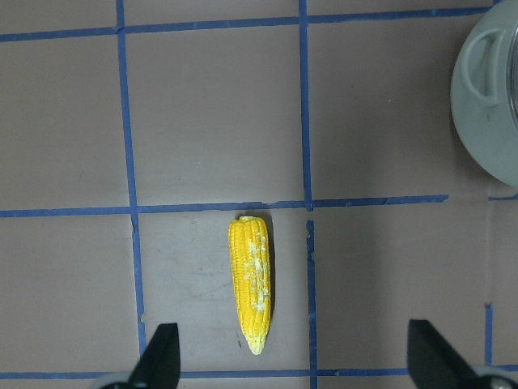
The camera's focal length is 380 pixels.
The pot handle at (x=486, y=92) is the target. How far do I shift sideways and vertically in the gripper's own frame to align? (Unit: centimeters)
21.3 cm right and 13.6 cm up.

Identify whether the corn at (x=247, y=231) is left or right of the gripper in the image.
Left.

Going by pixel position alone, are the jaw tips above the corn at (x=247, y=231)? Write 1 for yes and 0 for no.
0.

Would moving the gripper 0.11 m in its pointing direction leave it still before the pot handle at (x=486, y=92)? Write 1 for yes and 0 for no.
1

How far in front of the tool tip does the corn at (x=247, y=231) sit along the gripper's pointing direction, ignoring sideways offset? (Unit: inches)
About 12.3 in.

